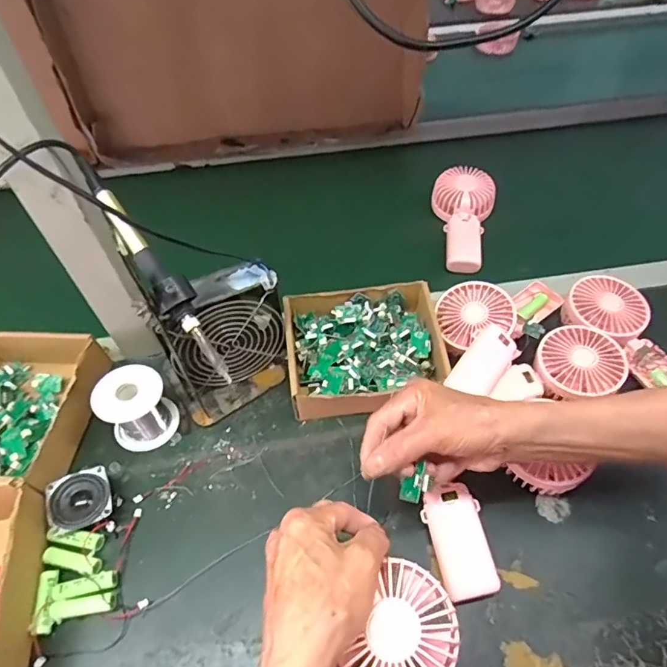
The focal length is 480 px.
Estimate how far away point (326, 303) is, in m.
0.51
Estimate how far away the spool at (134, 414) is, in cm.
48.8
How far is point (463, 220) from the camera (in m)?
0.67
